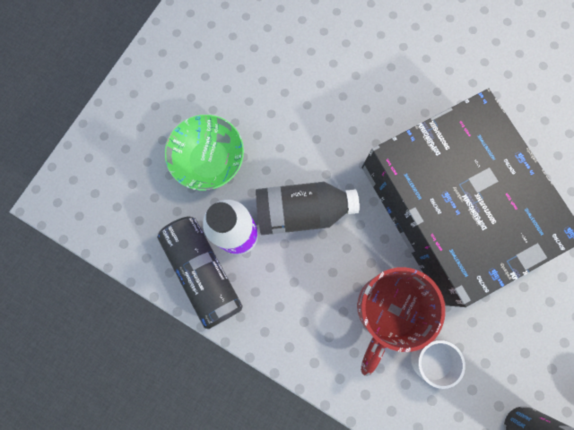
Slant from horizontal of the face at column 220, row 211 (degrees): 0
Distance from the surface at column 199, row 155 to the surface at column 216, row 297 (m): 0.20
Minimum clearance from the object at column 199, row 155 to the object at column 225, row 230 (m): 0.03
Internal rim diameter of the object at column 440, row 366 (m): 0.05
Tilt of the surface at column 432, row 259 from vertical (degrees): 1
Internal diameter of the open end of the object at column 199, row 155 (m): 0.10
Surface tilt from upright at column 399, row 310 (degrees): 90
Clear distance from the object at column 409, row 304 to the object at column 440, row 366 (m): 0.01
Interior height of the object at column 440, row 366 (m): 0.03
